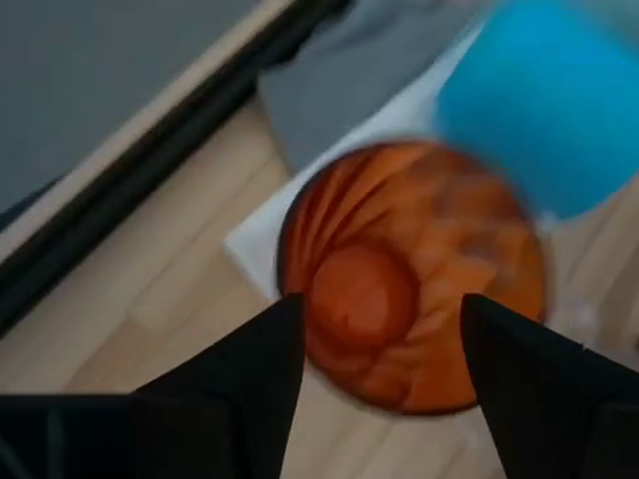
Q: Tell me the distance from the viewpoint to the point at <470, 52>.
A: 0.197 m
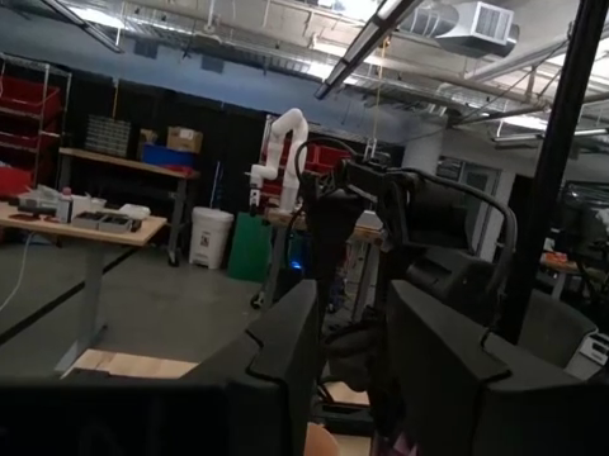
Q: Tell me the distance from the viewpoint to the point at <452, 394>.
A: 0.067 m
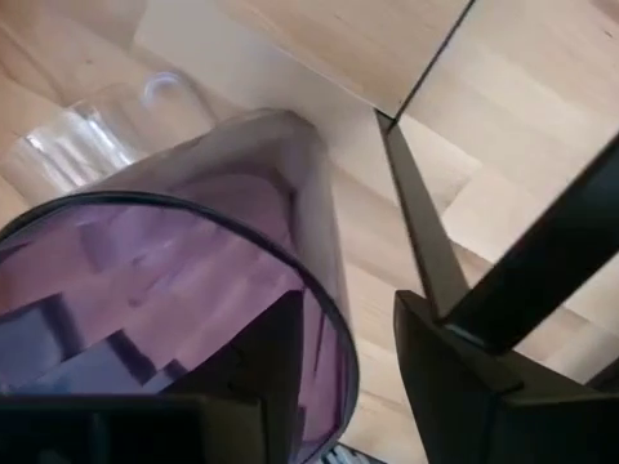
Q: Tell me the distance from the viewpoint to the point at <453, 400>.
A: 0.072 m
